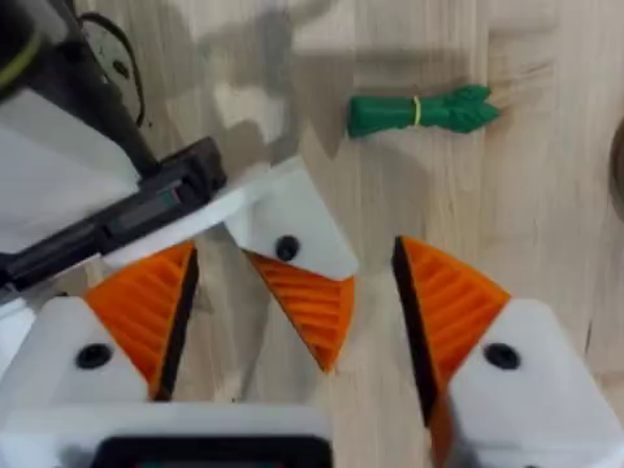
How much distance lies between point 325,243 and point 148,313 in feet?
0.280

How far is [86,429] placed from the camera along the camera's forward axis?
9.6cm

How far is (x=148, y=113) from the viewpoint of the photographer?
0.353 metres

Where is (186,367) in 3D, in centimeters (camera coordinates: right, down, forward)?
(-11.2, 11.9, 42.0)

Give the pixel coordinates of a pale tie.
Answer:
[417,113]

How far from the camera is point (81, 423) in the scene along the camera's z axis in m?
0.097

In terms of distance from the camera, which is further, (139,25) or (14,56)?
(139,25)

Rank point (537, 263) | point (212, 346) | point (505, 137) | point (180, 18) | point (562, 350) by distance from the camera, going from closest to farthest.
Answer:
point (562, 350) → point (180, 18) → point (505, 137) → point (537, 263) → point (212, 346)

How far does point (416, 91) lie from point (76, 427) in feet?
1.033

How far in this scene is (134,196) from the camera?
0.582 feet

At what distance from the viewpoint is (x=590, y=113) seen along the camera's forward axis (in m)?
0.351

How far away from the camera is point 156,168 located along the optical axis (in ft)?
0.640

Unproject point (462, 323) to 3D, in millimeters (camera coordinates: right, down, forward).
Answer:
(41, 24, 133)

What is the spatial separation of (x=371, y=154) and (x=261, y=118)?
8.7 cm

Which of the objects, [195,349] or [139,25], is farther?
[195,349]

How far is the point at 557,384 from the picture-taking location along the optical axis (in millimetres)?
111

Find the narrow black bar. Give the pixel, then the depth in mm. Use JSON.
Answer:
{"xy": [112, 228], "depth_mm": 179}

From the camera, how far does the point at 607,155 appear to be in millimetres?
361

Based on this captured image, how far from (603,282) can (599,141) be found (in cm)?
11.5
